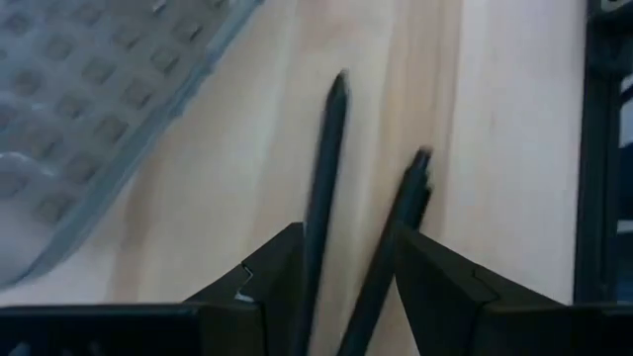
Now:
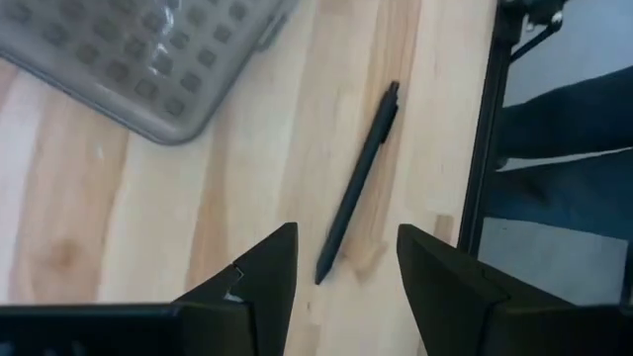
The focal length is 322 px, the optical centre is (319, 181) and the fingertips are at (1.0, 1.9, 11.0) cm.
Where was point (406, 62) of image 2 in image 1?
[443, 116]
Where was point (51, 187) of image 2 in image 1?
out of view
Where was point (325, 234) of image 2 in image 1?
out of view
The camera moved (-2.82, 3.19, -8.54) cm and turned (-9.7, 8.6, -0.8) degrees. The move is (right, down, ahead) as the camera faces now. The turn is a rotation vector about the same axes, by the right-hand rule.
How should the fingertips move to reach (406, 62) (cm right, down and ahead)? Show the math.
Same point in image 1: (443, 116)
Lens distortion: small, but the point shifts too little to triangulate reliably
Estimated depth ~ 22.8 cm
Right of the camera ~ 6.3 cm
Down from the camera ~ -8.5 cm
Offset = (right, down, depth) - fingertips = (6.3, -8.5, 22.8) - (1.0, 1.9, 11.0) = (5.3, -10.4, 11.8) cm
Is that point where the fingertips would close? no
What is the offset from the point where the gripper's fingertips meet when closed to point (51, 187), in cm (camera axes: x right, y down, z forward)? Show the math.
Same point in image 1: out of view, so can't triangulate
Estimated depth ~ 17.2 cm
Right of the camera ~ -14.5 cm
Down from the camera ~ 0.3 cm
Offset = (right, down, depth) - fingertips = (-14.5, 0.3, 17.2) - (1.0, 1.9, 11.0) = (-15.5, -1.6, 6.2) cm
Is that point where the fingertips would close? no
